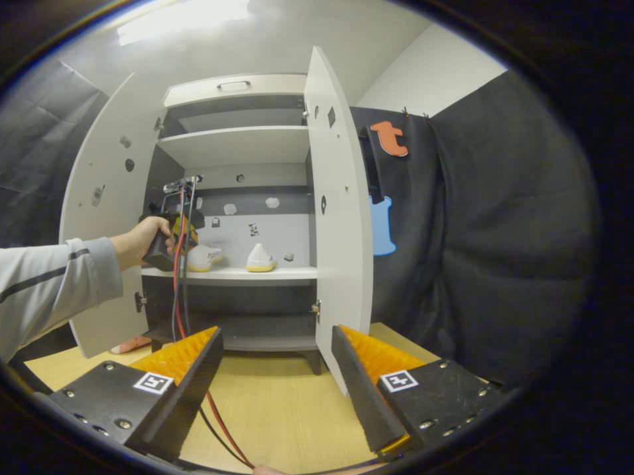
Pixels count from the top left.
Along the camera's viewing axis, the point at (220,246) is 27.7in out.
From the camera's viewpoint, the farther of the point at (349,307) and the point at (290,208) is the point at (290,208).
In this photo, of the point at (312,272) and the point at (156,360), the one closer to the camera is the point at (156,360).
When the point at (189,121) and the point at (238,369) are compared by camera distance, the farther is the point at (189,121).
